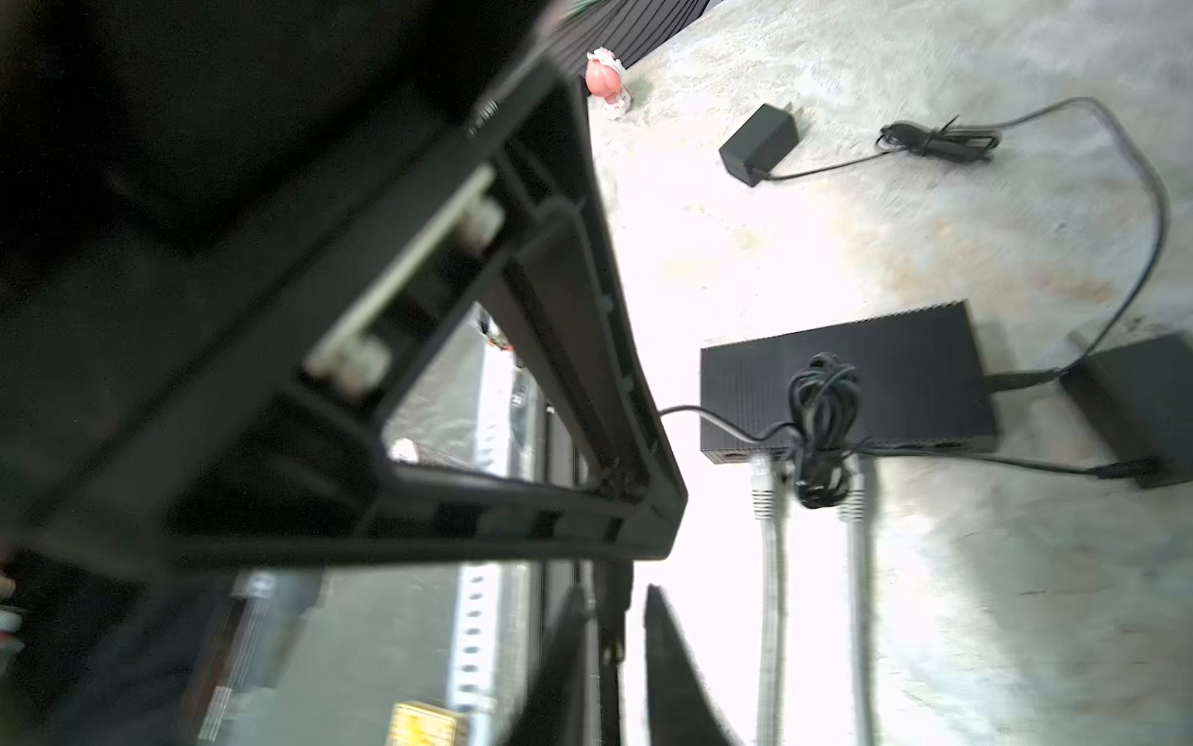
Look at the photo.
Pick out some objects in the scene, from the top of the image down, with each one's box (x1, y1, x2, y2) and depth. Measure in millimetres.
- bundled black cable: [758, 97, 1170, 391]; 254 mm
- black power adapter: [719, 104, 799, 186]; 321 mm
- black box: [701, 302, 998, 463]; 205 mm

